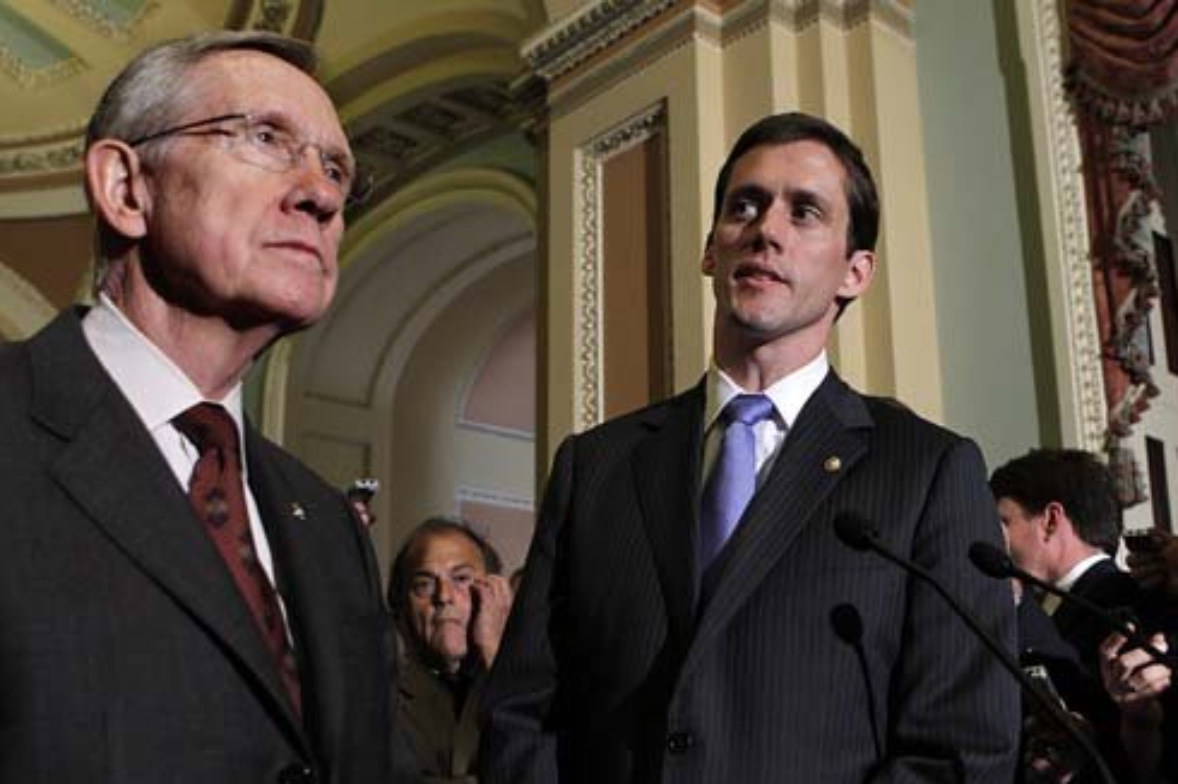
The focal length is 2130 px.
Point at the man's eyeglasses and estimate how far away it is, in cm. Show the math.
Location: (272, 150)
Edge pixels: (135, 138), (373, 181)
Span in pixels = √((373 − 135)² + (181 − 138)²) = 242 px
True span ≈ 21.0 cm
Depth = focal length × true span / span in pixels = 2130 × 21.0 / 242 = 184.8 cm
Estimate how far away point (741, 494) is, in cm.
219.1
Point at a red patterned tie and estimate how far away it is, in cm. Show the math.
Location: (236, 527)
Edge pixels: (195, 405), (296, 715)
Span in pixels = √((296 − 195)² + (715 − 405)²) = 326 px
True span ≈ 26.8 cm
Depth = focal length × true span / span in pixels = 2130 × 26.8 / 326 = 175.1 cm
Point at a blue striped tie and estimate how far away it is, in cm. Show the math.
Location: (732, 474)
Edge pixels: (703, 568), (753, 395)
Span in pixels = √((753 − 703)² + (568 − 395)²) = 180 px
True span ≈ 18.7 cm
Depth = focal length × true span / span in pixels = 2130 × 18.7 / 180 = 221.3 cm
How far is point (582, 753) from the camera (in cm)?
211.5
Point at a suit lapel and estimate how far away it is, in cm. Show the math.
Location: (140, 496)
Edge pixels: (34, 342), (299, 737)
Span in pixels = √((299 − 34)² + (737 − 342)²) = 476 px
True span ≈ 36.8 cm
Depth = focal length × true span / span in pixels = 2130 × 36.8 / 476 = 164.7 cm
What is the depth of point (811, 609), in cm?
206.0
